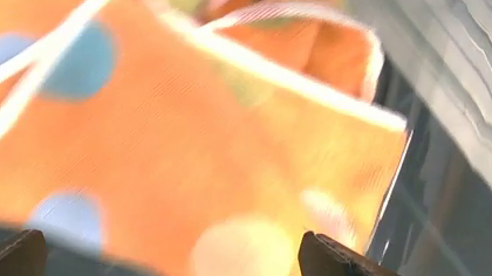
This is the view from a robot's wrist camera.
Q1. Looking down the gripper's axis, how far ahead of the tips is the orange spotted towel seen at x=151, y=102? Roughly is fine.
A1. ~7 centimeters

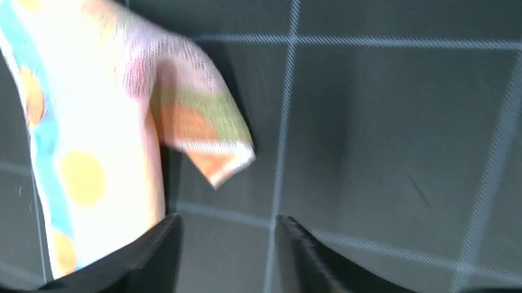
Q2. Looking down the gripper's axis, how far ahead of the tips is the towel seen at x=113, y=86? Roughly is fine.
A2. ~8 centimeters

